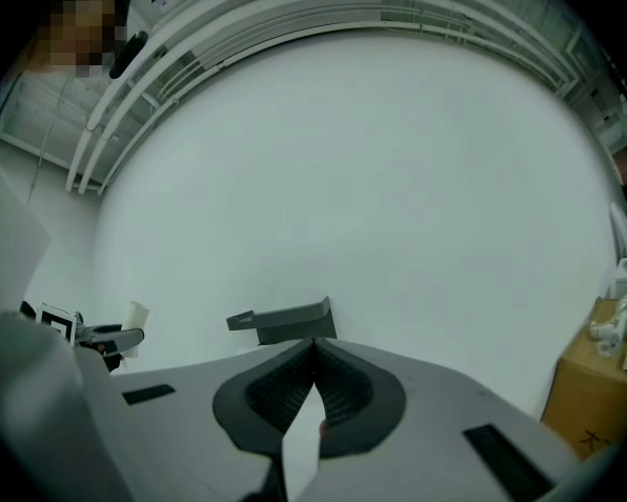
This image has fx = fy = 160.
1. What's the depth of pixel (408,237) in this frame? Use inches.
12.0 in or so.
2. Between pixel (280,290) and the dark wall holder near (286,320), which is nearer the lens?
The dark wall holder near (286,320) is closer to the camera.
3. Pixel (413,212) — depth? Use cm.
About 30.9 cm from the camera.
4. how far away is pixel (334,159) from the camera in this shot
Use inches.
It's 14.2 in away.
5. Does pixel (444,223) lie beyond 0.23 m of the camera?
yes
